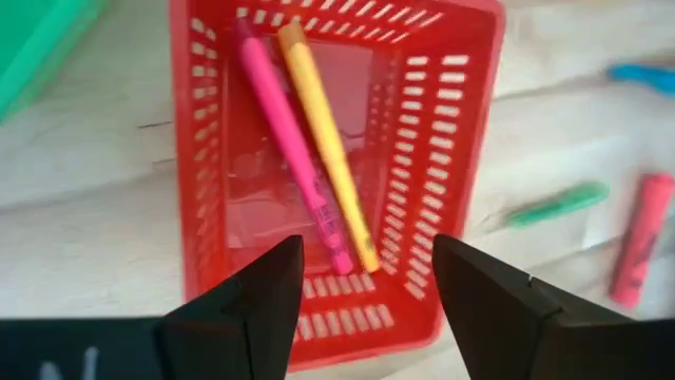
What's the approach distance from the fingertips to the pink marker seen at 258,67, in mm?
51 millimetres.
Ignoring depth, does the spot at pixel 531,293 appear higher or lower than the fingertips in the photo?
Lower.
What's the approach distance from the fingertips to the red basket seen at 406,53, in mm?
84 millimetres.
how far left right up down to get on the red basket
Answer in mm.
Right 22 millimetres and up 63 millimetres.
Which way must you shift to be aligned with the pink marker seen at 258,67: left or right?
Left.
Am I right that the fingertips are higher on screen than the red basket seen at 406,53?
No.
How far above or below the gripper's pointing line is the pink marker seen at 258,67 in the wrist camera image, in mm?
Up 56 millimetres.
